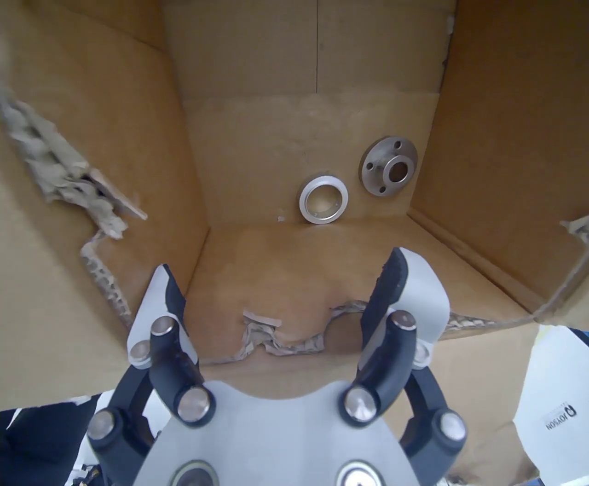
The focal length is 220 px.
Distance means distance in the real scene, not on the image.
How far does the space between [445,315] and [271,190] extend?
0.588ft

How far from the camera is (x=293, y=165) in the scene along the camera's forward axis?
208 mm

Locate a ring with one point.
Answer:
(323,198)

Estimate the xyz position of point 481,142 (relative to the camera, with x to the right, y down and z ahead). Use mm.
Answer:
(139, -73, 147)

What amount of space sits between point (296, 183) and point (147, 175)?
0.443 feet

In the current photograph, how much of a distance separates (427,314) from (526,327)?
0.103 metres

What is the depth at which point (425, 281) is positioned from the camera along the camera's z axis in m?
0.080

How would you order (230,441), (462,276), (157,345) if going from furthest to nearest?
(462,276) → (157,345) → (230,441)

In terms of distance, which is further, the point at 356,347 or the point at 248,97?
the point at 248,97

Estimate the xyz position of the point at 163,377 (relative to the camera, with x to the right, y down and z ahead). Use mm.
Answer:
(-36, 38, 63)

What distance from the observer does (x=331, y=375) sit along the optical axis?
10.6 cm

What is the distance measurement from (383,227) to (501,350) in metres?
0.129

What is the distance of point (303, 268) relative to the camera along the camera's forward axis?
0.545 feet

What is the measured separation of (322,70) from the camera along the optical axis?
168 mm

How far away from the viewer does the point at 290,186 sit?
22.0 centimetres

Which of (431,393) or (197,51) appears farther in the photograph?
(197,51)

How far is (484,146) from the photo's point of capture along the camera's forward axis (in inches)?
5.70

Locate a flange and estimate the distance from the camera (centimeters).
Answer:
[388, 165], 19.7 centimeters

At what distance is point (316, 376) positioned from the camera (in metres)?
0.106
